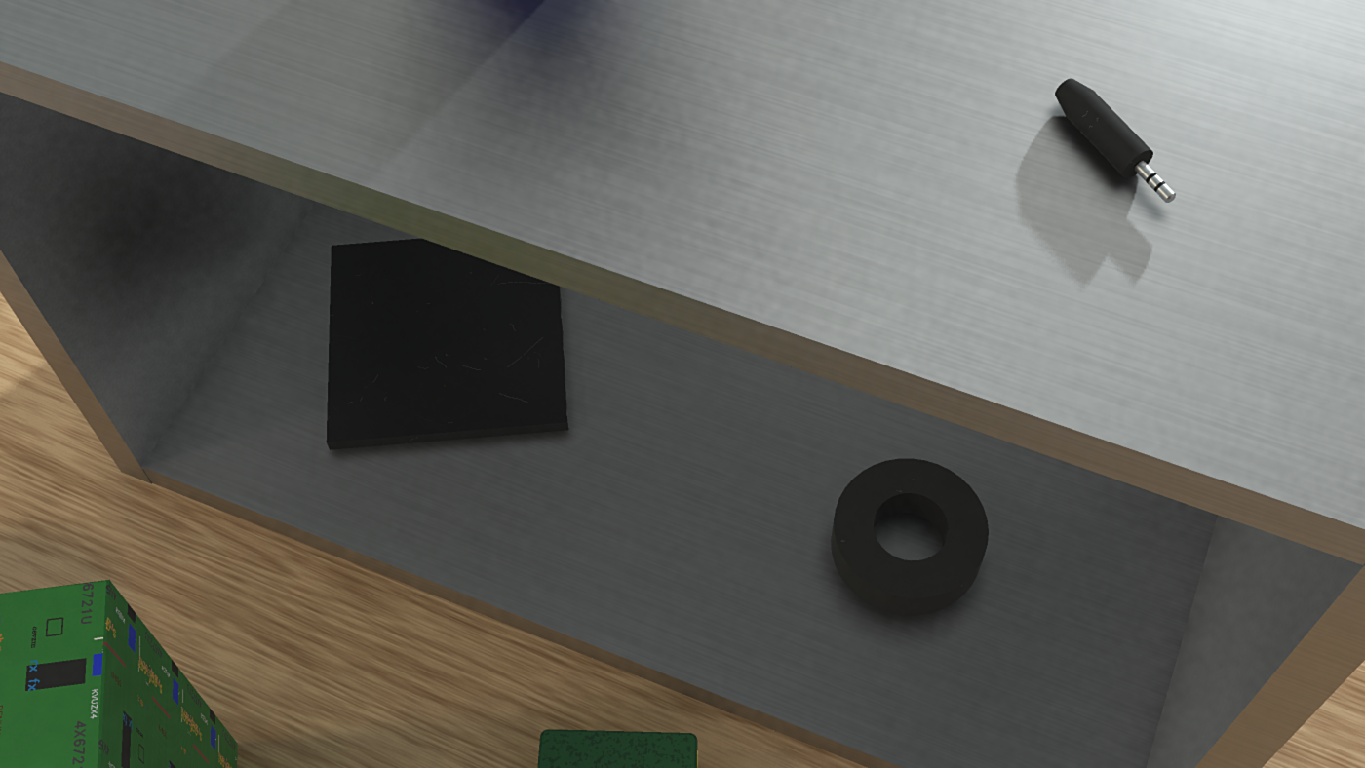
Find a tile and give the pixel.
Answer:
[439,347]

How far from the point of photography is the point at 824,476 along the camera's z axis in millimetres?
738

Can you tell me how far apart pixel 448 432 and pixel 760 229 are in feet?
1.09

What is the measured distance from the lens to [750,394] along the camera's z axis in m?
0.76

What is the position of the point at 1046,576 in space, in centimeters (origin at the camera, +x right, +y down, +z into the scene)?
(15.8, 8.4, 71.2)

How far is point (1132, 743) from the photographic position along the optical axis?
67.4cm

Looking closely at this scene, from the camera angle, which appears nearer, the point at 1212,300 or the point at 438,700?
the point at 1212,300

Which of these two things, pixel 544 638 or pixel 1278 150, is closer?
pixel 1278 150

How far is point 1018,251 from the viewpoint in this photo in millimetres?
439

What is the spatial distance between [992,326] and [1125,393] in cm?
3.8

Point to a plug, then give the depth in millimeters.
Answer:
[1110, 134], 447 millimeters

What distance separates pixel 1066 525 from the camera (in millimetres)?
724

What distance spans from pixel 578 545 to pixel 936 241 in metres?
0.32

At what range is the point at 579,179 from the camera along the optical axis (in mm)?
454

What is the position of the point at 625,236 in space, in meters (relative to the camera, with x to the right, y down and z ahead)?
(-0.015, -0.040, 0.444)

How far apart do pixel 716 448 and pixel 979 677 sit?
0.508 feet

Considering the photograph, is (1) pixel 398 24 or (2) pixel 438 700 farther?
(2) pixel 438 700

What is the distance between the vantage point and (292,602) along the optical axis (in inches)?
28.67

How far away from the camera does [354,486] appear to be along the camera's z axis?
2.423 ft
